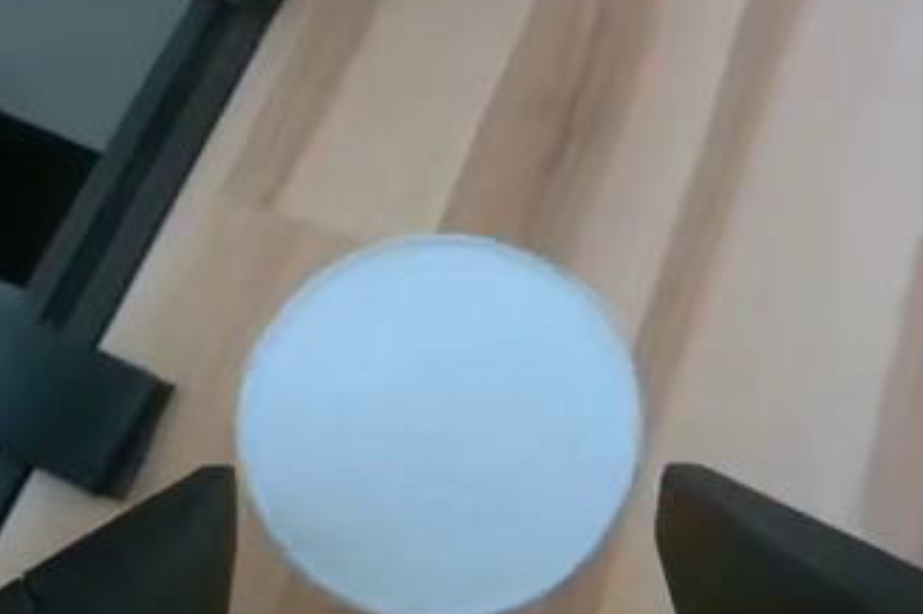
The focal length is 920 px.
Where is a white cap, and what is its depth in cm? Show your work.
Pixel: (437, 425)
Edges: (236, 431), (641, 431)
Span in the image = 641 - 236 = 405 px
True span ~ 4.7 cm
Depth = focal length * true span / span in the image = 920 * 4.7 / 405 = 10.7 cm
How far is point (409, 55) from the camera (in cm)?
20.4
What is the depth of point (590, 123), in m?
0.192
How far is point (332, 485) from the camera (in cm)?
10.5
